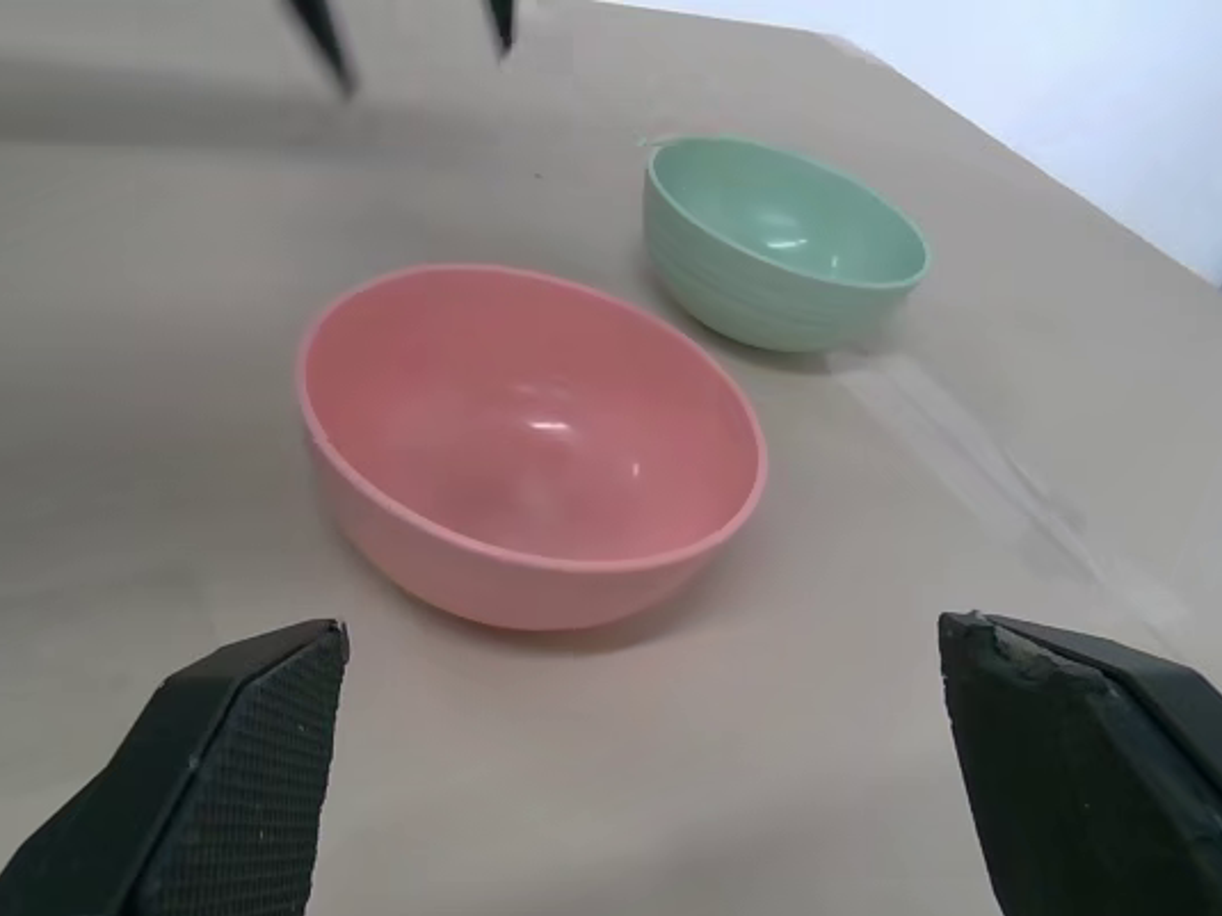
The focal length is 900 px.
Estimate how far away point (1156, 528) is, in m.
0.390
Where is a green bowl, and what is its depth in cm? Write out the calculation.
Pixel: (798, 291)
Endpoints: (644, 215), (914, 287)
Apparent size = sqrt((914 - 644)^2 + (287 - 215)^2) = 279 px
True size ≈ 11.4 cm
Depth = focal length * true size / apparent size = 900 * 11.4 / 279 = 36.8 cm
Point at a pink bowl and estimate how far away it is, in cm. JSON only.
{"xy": [544, 458], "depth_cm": 29.9}
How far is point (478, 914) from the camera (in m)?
0.200
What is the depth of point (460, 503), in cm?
28.0
